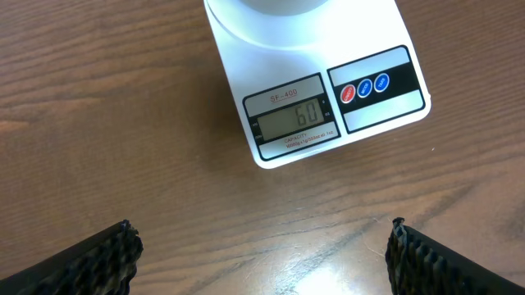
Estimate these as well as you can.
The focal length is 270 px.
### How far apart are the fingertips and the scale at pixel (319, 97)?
15.0 cm

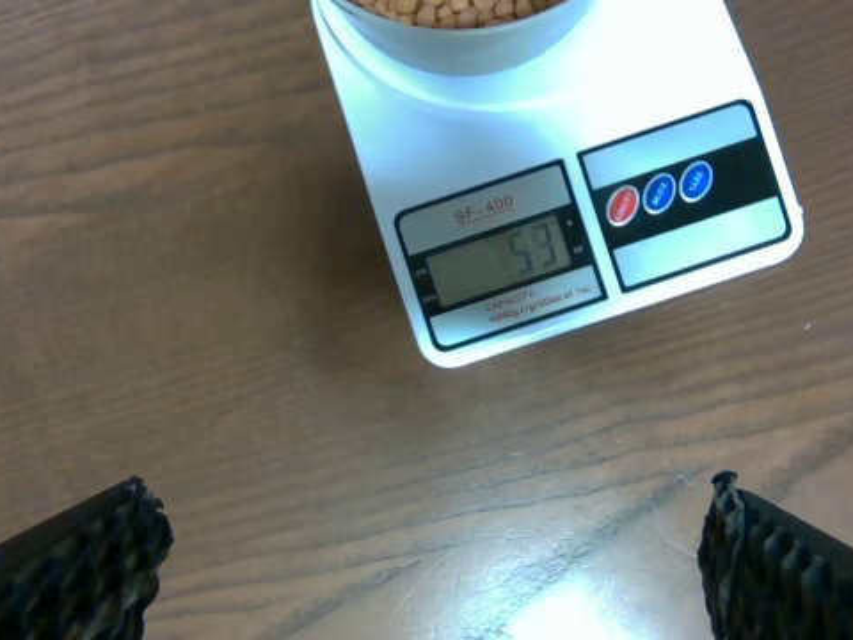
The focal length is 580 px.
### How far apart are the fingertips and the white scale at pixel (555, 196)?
15.2 cm

